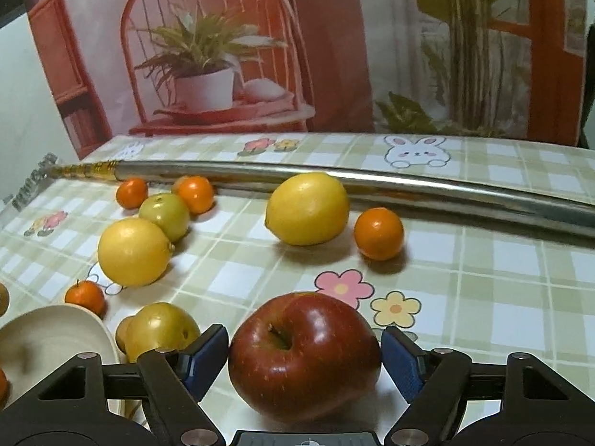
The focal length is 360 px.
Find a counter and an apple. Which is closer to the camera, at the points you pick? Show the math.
Counter: at (513, 307), depth ≈ 20.2 cm
Apple: at (303, 355), depth ≈ 12.1 cm
Depths: 12.1 < 20.2
Answer: apple
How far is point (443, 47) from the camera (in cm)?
49.0
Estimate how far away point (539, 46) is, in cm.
42.2
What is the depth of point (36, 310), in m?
0.23
